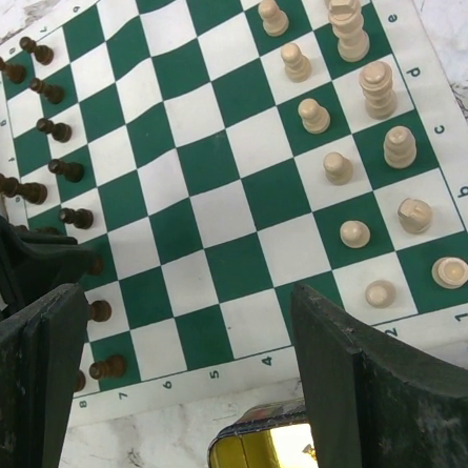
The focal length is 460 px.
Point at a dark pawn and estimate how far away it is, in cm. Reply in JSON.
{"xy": [40, 49], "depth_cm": 37.4}
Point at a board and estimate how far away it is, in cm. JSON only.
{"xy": [214, 201], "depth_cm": 30.7}
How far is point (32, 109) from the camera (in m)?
0.388
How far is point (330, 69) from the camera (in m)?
0.282
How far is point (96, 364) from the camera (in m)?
0.306
